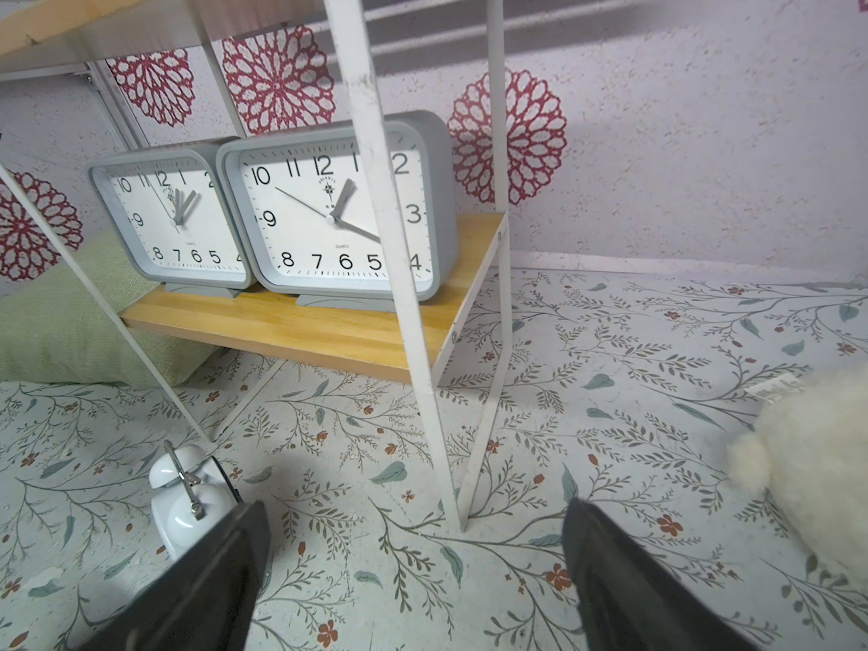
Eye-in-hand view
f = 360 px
To line up with the white plush bear, the gripper must shift right.
The approach depth from the fingertips to the white plush bear is about ten centimetres.
